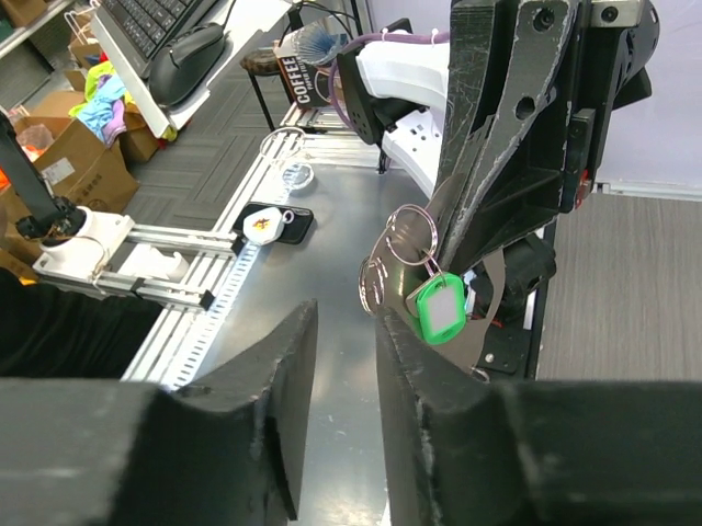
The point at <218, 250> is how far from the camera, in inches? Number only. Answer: 30.7
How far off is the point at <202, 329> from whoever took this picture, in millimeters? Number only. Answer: 703
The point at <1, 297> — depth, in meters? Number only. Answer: 0.713
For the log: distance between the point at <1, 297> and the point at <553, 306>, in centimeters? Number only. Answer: 87.4
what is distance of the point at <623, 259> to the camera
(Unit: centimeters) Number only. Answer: 60.3
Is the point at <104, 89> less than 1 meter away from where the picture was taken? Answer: No
